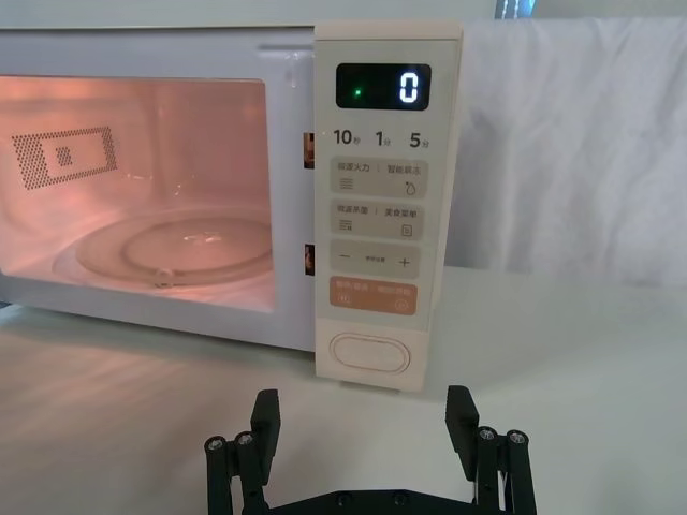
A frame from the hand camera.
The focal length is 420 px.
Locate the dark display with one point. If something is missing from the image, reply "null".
(383,87)

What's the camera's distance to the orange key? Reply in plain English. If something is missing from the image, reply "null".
The camera is 11.1 in from the orange key.

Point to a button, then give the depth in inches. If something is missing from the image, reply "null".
(367,352), 11.8 in

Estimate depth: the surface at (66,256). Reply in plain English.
17.2 in from the camera.

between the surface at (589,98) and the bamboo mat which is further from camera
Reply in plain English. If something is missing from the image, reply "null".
null

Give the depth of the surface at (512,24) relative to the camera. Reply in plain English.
20.9 in.

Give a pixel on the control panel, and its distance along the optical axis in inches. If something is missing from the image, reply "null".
(385,205), 10.2 in

